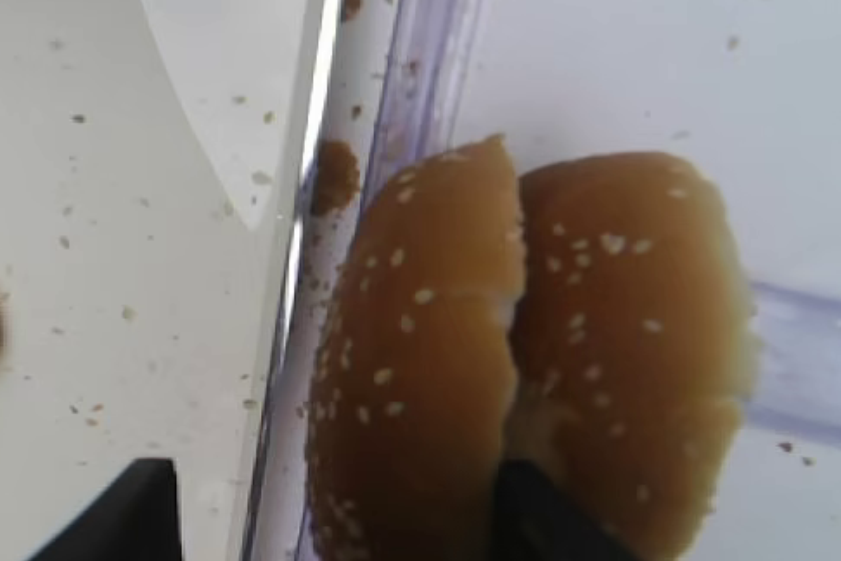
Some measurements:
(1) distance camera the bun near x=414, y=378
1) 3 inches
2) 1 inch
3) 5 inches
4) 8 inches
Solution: 3
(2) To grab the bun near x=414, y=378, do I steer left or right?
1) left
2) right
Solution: 2
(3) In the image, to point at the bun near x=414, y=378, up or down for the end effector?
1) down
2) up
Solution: 2
